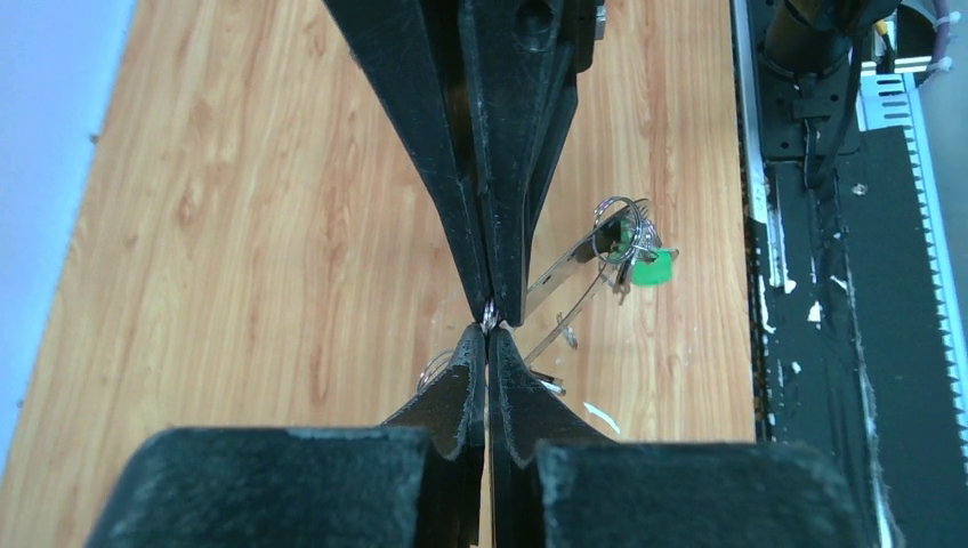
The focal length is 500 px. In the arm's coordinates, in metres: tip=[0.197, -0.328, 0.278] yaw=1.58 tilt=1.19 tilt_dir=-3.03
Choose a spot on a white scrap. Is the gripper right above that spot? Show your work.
White scrap: at (596, 411)
Spot straight below the gripper: (574, 392)
Offset right in the picture: about 0.016 m
Offset up in the picture: about -0.014 m
Picture right, in the arm's axes = (cos(yaw), sin(yaw)) = (cos(1.58), sin(1.58)) = (-0.009, 1.000)
Picture up, in the arm's axes = (-sin(yaw), cos(yaw)) = (-1.000, -0.009)
Move = offset right * picture right + offset up * picture up = 0.016 * (-0.009, 1.000) + (-0.014) * (-1.000, -0.009) = (0.014, 0.016) m
Target = tip + move = (0.197, -0.328) + (0.014, 0.016) = (0.211, -0.312) m
Distance to move = sqrt(0.014^2 + 0.016^2) = 0.021 m
Lined up (within 0.02 m)? 0.021 >= 0.02, so no
